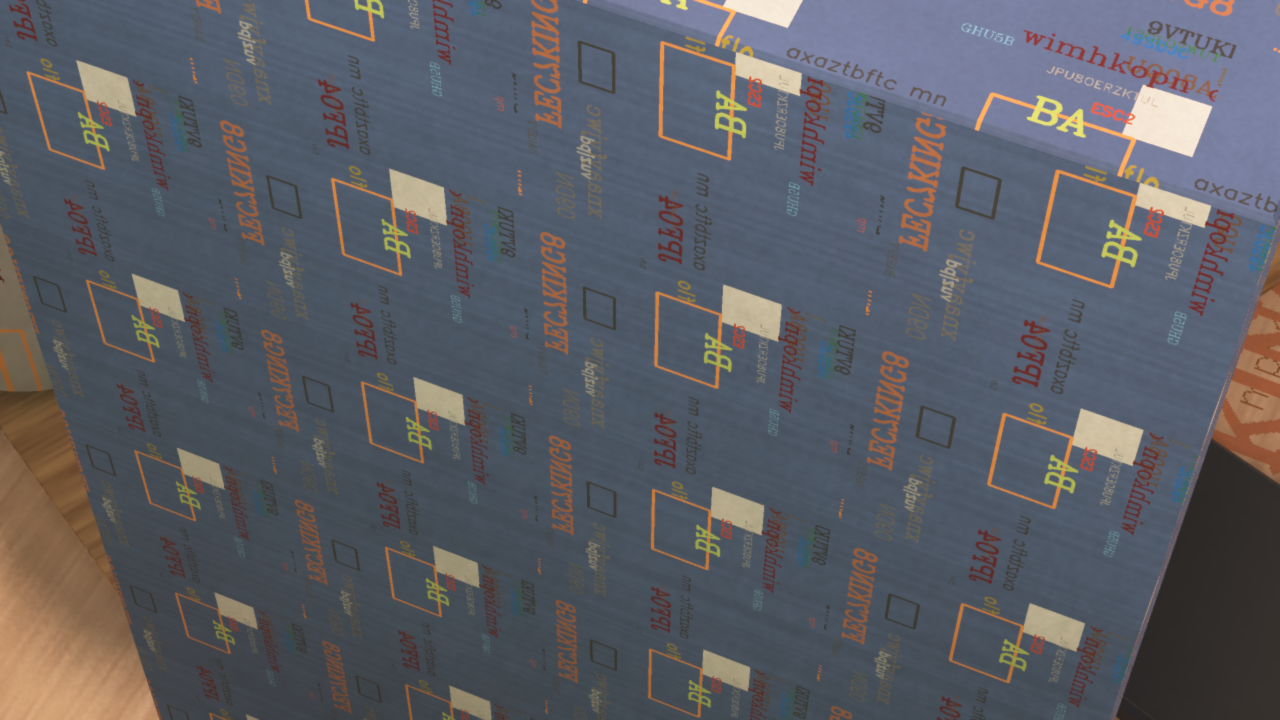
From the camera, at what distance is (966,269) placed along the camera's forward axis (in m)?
0.315

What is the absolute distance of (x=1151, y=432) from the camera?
325mm

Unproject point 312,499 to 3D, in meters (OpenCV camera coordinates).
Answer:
(-0.057, 0.024, 0.438)

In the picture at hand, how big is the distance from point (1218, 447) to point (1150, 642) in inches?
2.26

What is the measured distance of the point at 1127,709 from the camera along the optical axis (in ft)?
1.830

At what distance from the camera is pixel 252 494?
0.446 metres

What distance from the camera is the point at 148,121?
366 millimetres

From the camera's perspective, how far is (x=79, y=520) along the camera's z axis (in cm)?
59.3

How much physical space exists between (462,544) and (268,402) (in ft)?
0.135

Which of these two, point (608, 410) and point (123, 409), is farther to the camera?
point (123, 409)

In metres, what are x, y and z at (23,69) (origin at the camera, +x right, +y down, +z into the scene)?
(-0.091, -0.043, 0.369)

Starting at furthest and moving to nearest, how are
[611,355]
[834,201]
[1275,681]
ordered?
[1275,681]
[611,355]
[834,201]

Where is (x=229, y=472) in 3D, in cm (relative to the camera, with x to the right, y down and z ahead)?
(-7.2, 2.0, 44.3)

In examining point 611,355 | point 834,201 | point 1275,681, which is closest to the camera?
point 834,201

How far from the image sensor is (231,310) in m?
0.399

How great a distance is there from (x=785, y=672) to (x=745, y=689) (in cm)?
1.3

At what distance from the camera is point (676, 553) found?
0.400m

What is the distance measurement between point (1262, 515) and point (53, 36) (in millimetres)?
333

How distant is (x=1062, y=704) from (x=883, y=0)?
0.131 meters

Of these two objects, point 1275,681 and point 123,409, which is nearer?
point 123,409

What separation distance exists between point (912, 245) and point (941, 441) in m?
0.040

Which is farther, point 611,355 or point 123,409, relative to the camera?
point 123,409

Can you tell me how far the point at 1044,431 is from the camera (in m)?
0.335
